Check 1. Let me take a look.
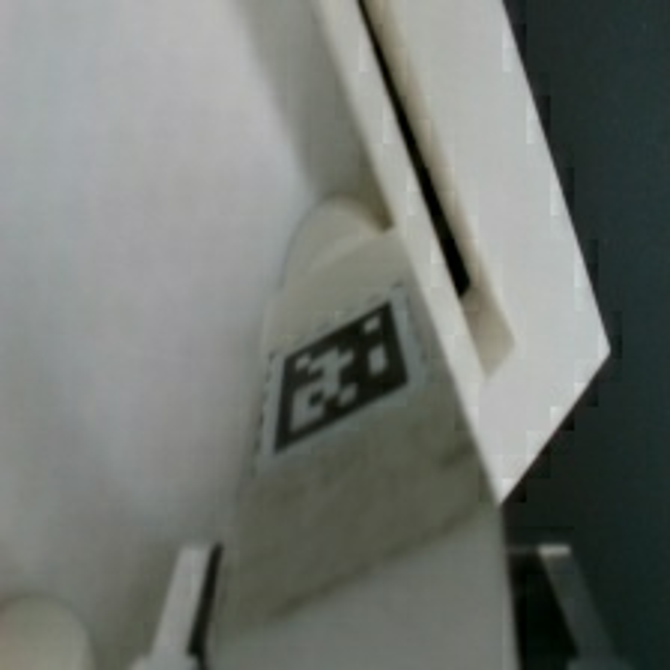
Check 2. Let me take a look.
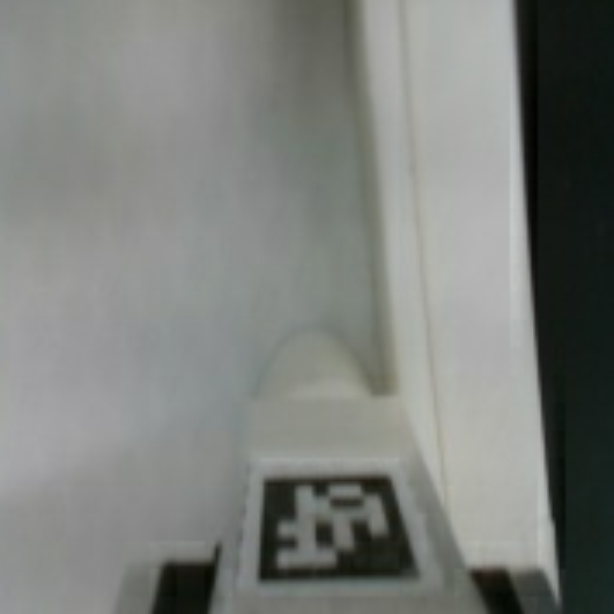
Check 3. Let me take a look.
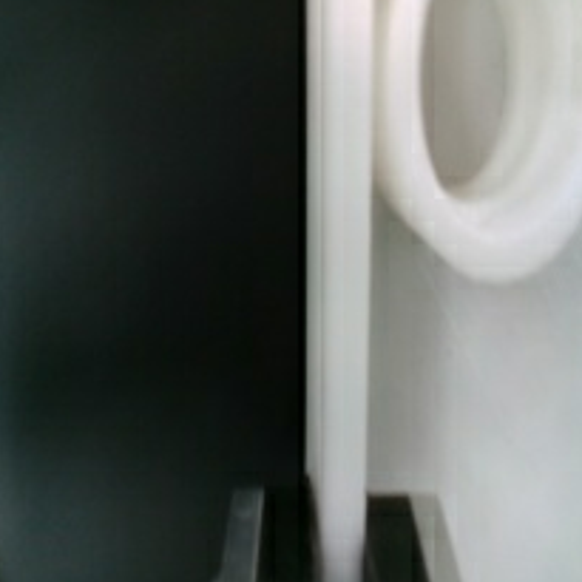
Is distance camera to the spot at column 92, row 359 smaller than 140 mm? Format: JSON {"result": true}
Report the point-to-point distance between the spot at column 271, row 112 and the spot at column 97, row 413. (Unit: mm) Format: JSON {"result_mm": 57}
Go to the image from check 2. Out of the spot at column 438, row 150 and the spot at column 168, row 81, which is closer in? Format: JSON {"result": "spot at column 438, row 150"}
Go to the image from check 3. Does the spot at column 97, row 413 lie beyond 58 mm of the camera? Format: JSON {"result": true}
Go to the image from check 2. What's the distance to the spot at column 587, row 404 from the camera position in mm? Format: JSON {"result_mm": 142}
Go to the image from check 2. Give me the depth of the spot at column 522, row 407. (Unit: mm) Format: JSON {"result_mm": 113}
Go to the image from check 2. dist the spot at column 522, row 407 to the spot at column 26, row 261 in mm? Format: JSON {"result_mm": 117}
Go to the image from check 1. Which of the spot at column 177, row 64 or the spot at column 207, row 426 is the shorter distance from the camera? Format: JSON {"result": "spot at column 177, row 64"}
